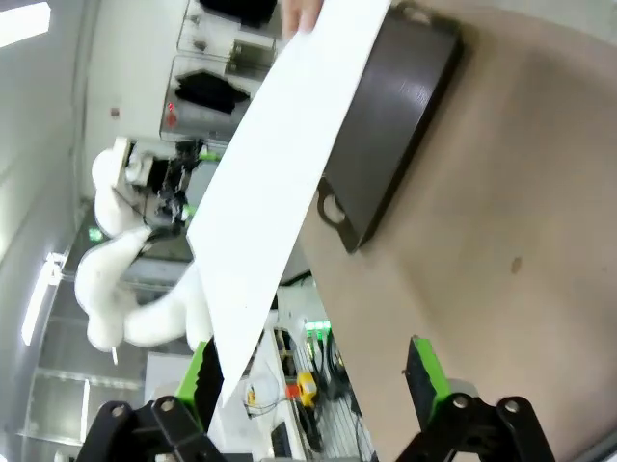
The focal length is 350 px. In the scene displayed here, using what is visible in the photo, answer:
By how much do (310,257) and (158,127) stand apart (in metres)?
3.875

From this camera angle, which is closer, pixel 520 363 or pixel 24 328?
pixel 520 363

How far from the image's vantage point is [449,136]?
40.3 cm

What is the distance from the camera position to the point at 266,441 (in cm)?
107.6

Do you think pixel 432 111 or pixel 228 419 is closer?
pixel 432 111

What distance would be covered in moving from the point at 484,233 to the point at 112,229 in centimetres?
67.0

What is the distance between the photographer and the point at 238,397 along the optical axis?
44.87 inches

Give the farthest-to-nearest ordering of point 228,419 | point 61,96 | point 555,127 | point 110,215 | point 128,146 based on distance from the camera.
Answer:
point 61,96 > point 228,419 > point 110,215 > point 128,146 > point 555,127

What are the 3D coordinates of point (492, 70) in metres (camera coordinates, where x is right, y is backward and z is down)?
(0.212, -0.335, -0.199)

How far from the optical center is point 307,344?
933mm

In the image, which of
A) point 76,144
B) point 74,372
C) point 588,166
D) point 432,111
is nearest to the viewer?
point 588,166

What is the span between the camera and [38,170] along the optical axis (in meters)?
2.662

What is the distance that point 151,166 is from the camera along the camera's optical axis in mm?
557

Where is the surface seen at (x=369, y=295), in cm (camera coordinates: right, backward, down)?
(9.4, -54.6, 8.7)

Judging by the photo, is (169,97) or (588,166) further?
(169,97)

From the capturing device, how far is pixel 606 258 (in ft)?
0.688

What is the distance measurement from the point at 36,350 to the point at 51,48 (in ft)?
9.457

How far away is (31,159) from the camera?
2463 millimetres

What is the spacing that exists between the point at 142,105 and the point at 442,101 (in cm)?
411.7

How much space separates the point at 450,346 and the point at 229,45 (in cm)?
388.9

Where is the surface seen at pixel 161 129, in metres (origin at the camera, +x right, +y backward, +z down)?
(-1.840, -3.874, -1.370)

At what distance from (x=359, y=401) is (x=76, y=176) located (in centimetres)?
468.2

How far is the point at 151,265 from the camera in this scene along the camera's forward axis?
14.861 ft
